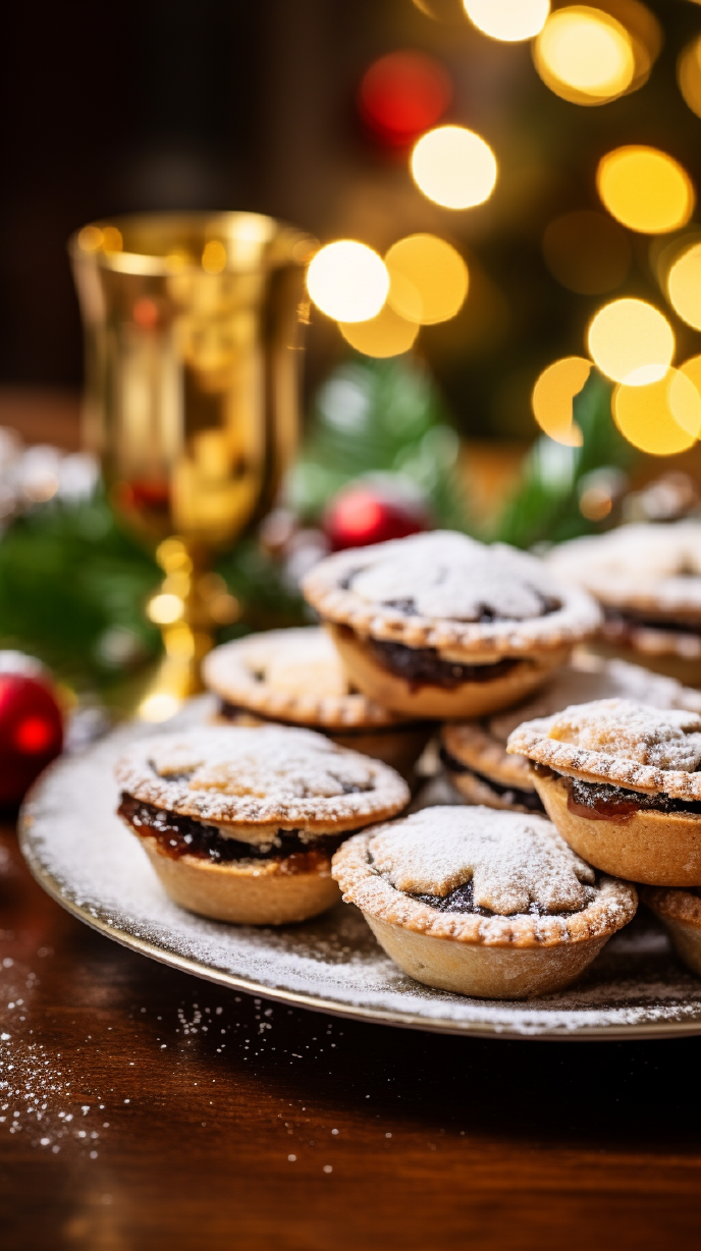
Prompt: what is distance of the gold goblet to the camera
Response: From where the picture was taken, the gold goblet is about 62.4 cm away.

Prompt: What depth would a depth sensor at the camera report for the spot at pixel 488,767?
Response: The scene depth at the spot at pixel 488,767 is 48.3 cm.

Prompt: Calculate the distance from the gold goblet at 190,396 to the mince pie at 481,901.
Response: Measured in 3D, the distance from the gold goblet at 190,396 to the mince pie at 481,901 is 26.2 cm.

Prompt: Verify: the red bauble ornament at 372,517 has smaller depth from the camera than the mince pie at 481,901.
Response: no

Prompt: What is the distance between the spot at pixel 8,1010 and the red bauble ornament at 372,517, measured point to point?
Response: Going straight from the spot at pixel 8,1010 to the red bauble ornament at 372,517 covers 27.2 cm.

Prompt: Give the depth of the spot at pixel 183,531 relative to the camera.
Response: The spot at pixel 183,531 lies at roughly 65.1 cm from the camera.

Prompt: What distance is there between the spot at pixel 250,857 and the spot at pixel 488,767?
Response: Between the spot at pixel 250,857 and the spot at pixel 488,767, the distance is 7.1 cm.

